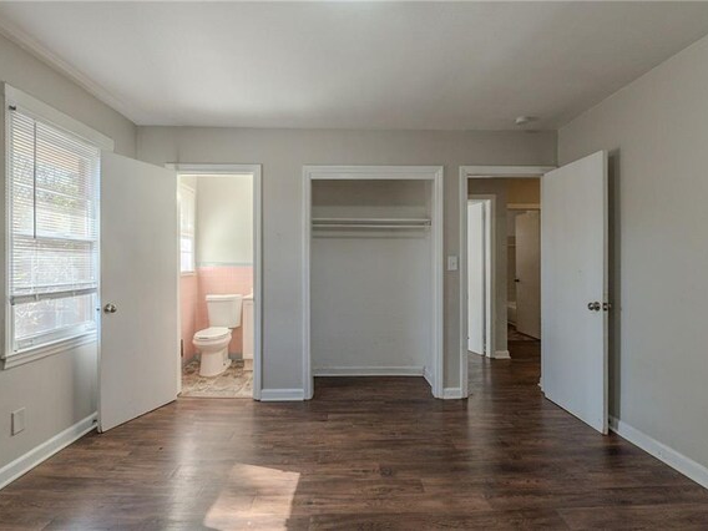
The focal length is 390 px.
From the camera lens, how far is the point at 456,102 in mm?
2794

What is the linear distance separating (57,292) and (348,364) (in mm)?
2597

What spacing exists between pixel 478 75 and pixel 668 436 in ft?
7.97

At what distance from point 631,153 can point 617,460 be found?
1.93 metres

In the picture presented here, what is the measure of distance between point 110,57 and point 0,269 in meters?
1.31

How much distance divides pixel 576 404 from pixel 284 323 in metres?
2.36

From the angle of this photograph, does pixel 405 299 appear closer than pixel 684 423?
No

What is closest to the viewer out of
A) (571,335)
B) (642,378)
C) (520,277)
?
(642,378)

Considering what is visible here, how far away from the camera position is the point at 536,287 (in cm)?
598

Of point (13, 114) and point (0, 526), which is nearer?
point (0, 526)

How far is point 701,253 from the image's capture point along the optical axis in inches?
80.7

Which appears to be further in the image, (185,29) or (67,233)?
(67,233)

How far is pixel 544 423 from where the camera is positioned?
281 centimetres

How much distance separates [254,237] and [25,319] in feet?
5.21

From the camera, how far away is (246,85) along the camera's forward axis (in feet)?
8.26

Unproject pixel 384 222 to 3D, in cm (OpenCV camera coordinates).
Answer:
(31, -44, 393)

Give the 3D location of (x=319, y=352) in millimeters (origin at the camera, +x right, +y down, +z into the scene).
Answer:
(-362, 915, 4065)

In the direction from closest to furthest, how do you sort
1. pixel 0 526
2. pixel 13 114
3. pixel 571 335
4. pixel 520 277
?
pixel 0 526, pixel 13 114, pixel 571 335, pixel 520 277

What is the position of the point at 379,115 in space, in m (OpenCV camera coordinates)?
(0.20, -1.18, 3.02)

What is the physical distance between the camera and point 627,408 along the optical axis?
2574mm

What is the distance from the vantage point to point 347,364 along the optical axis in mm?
4066

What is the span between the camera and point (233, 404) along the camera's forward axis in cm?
318

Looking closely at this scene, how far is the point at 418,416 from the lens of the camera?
293 cm
